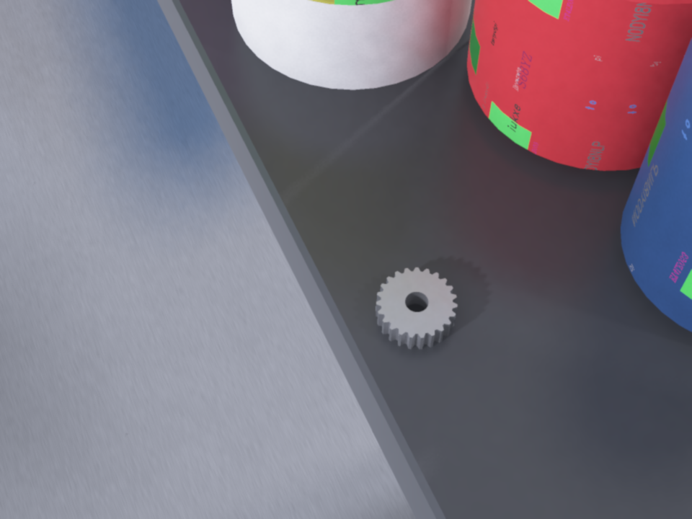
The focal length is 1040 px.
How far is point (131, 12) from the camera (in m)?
1.31
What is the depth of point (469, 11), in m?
0.38
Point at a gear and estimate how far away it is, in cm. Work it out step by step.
Location: (412, 321)
Endpoints: (376, 304), (456, 312)
Span in the image = sqrt((456 - 376)**2 + (312 - 304)**2) = 80 px
Physical span ~ 2.4 cm
Depth = focal length * physical span / span in the image = 1040 * 2.4 / 80 = 31.2 cm
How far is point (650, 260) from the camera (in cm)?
30.1
